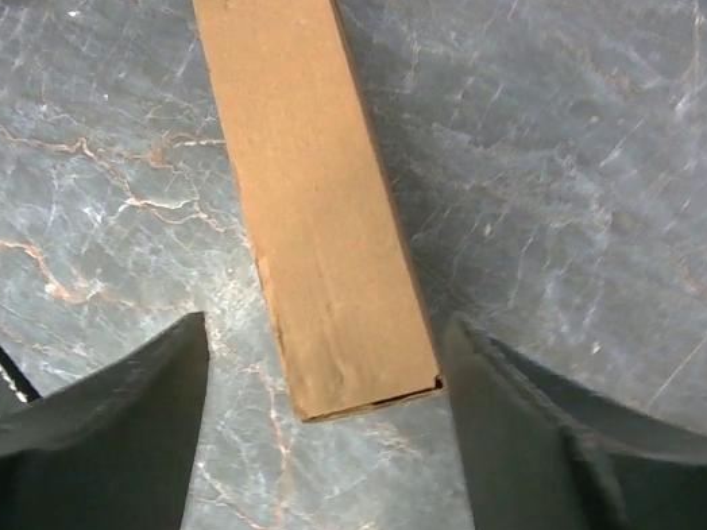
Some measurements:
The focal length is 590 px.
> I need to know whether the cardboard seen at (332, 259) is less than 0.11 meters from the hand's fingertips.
yes
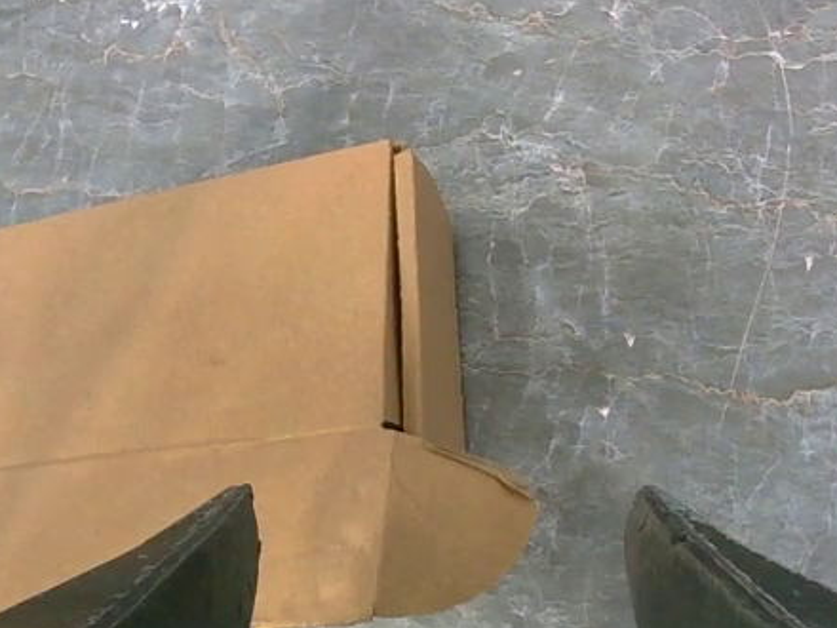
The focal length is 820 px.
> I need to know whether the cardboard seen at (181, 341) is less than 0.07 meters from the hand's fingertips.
no
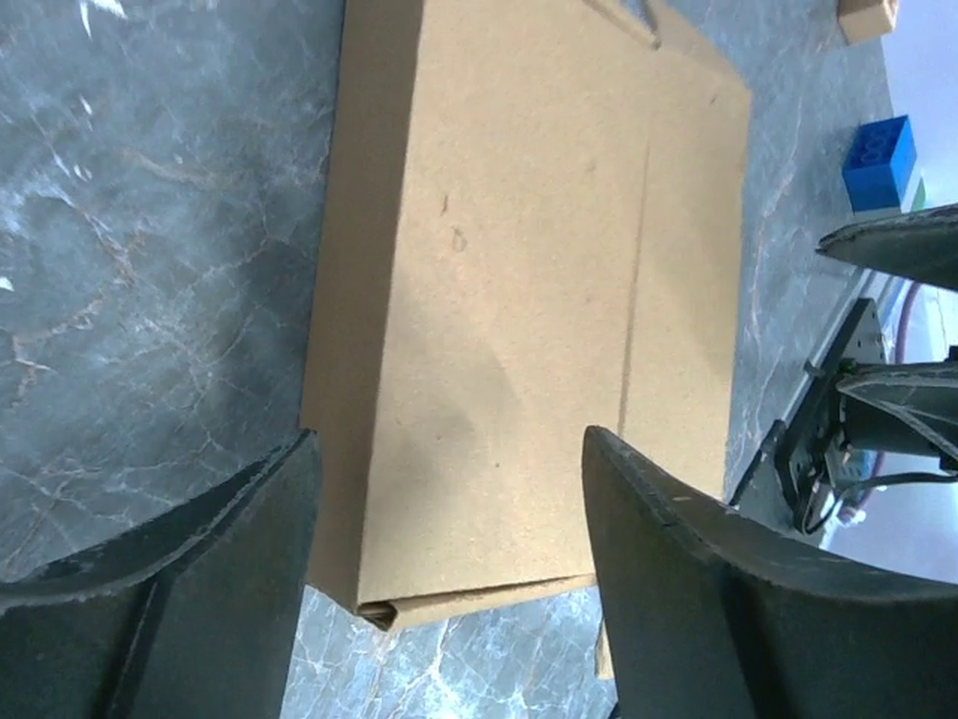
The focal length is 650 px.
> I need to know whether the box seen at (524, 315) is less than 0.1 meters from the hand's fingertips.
yes
